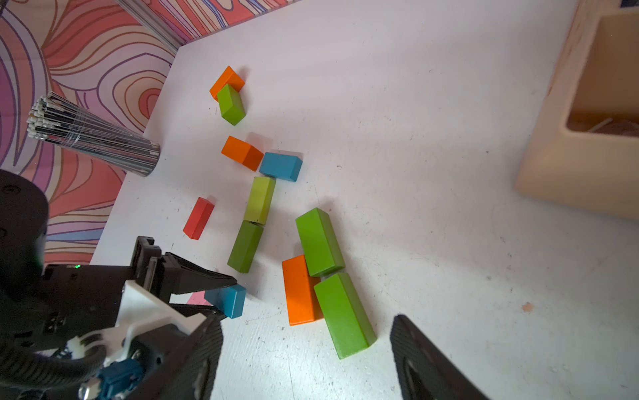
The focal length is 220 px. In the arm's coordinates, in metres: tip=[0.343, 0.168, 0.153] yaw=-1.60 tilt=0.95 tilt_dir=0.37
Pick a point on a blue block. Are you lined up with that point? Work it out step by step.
Blue block: at (230, 300)
Spot straight below the gripper: (380, 311)
Gap right in the picture ≈ -0.163 m
Gap up in the picture ≈ 0.007 m
Picture right, in the arm's axes = (cos(yaw), sin(yaw)) = (cos(-1.60), sin(-1.60)) = (-0.029, -1.000)
Picture up, in the arm's axes = (-sin(yaw), cos(yaw)) = (1.000, -0.029)
Move = gap right × picture right + gap up × picture up = -0.163 × (-0.029, -1.000) + 0.007 × (1.000, -0.029) = (0.012, 0.163) m
New position = tip + move = (0.343, 0.168) + (0.012, 0.163) = (0.355, 0.331) m
Distance to move = √(0.012² + 0.163²) = 0.163 m
Lined up (within 0.02 m)? 0.163 ≥ 0.02, so no
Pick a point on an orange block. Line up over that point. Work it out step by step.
Orange block: at (241, 152)
Spot straight below the gripper: (380, 311)
Gap right in the picture ≈ -0.172 m
Gap up in the picture ≈ 0.194 m
Picture right, in the arm's axes = (cos(yaw), sin(yaw)) = (cos(-1.60), sin(-1.60)) = (-0.029, -1.000)
Picture up, in the arm's axes = (-sin(yaw), cos(yaw)) = (1.000, -0.029)
Move = gap right × picture right + gap up × picture up = -0.172 × (-0.029, -1.000) + 0.194 × (1.000, -0.029) = (0.199, 0.166) m
New position = tip + move = (0.343, 0.168) + (0.199, 0.166) = (0.542, 0.334) m
Distance to move = √(0.199² + 0.166²) = 0.259 m
Lined up already (within 0.02 m)? 0.259 ≥ 0.02, so no
